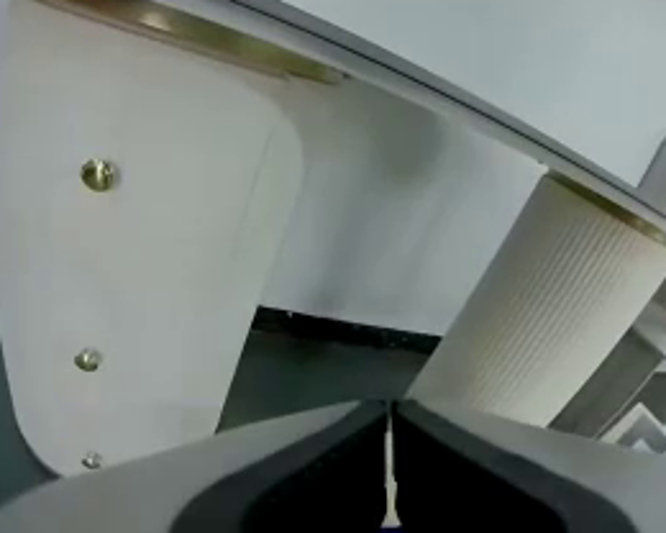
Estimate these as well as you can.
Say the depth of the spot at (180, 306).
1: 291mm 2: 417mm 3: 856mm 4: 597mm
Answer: 2
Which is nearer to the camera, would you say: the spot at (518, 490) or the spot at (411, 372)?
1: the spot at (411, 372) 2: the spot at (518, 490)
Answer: 2
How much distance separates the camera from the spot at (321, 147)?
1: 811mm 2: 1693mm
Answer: 1
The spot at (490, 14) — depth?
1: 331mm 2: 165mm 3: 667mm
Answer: 3
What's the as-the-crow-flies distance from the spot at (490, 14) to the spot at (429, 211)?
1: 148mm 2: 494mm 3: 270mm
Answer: 2
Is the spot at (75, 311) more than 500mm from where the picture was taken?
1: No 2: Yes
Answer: 1
